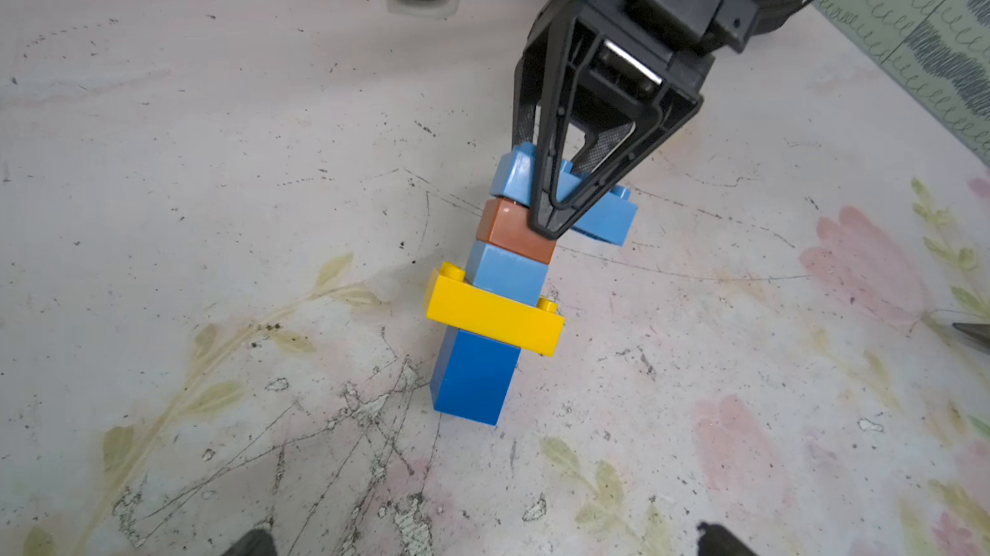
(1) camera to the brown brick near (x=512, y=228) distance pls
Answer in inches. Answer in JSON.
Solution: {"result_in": 7.5}
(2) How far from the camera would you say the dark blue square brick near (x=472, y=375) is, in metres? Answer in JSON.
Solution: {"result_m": 0.202}
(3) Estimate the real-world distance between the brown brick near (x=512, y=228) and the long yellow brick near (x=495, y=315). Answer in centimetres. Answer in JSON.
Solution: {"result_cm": 3.7}
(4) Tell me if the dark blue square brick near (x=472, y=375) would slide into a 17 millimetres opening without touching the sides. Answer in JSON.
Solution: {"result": false}
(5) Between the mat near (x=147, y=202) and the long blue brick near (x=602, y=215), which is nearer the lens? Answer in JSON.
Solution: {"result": "long blue brick"}
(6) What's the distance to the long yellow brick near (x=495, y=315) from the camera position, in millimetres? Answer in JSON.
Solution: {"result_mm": 196}
